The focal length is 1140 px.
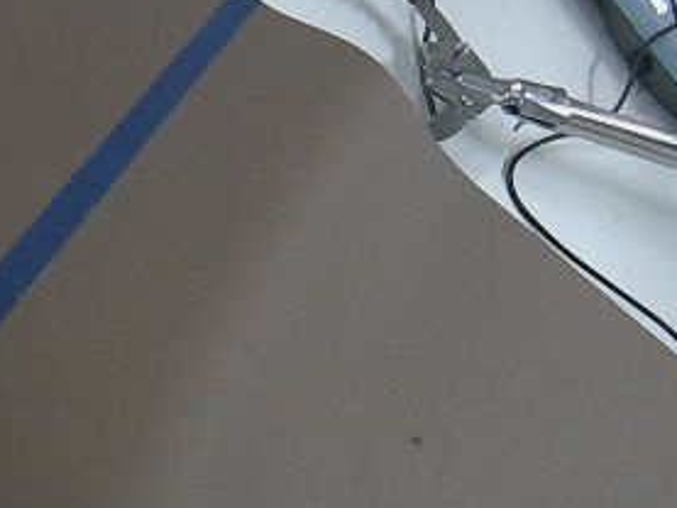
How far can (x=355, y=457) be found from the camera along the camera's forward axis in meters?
0.32

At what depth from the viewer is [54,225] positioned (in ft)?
0.98

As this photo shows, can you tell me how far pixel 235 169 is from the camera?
34.9 centimetres

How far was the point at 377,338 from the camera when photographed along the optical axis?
349mm

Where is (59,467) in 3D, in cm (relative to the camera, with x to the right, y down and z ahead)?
(-6.6, 5.1, 26.2)

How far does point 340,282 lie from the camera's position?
351mm

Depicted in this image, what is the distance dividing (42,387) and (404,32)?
0.41m

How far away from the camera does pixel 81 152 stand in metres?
0.32

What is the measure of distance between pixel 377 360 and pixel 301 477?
5.3 centimetres

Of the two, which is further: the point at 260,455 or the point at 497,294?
the point at 497,294

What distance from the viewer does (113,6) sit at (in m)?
0.36

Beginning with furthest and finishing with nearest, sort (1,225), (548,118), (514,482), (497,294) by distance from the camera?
1. (548,118)
2. (497,294)
3. (514,482)
4. (1,225)

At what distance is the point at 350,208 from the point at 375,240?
13mm

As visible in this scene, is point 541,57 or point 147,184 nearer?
point 147,184

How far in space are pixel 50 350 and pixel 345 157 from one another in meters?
0.14

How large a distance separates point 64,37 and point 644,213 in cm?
44.5

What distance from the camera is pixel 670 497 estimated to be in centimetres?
39.3

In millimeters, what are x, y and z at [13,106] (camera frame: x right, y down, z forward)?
(-90, -42, 311)

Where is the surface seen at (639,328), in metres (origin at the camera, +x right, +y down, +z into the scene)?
(0.109, 0.028, 0.434)

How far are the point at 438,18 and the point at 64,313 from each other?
15.47 inches

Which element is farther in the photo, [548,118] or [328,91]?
[548,118]

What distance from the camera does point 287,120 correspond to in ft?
1.23

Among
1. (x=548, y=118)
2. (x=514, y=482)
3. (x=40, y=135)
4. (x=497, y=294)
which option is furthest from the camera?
(x=548, y=118)
